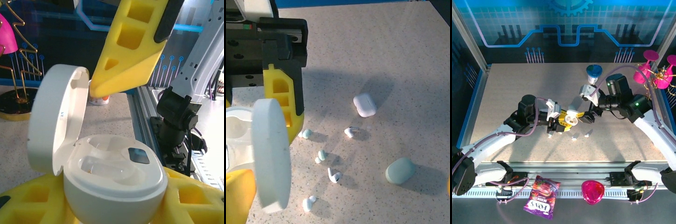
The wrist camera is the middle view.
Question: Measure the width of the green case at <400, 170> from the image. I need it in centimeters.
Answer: 4.2 cm

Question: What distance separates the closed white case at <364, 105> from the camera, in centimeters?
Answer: 44.7 cm

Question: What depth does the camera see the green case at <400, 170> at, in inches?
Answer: 14.8 in

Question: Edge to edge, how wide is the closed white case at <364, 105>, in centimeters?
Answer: 4.3 cm

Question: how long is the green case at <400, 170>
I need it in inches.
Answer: 2.4 in

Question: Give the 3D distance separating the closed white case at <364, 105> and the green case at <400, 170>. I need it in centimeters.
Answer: 15.9 cm

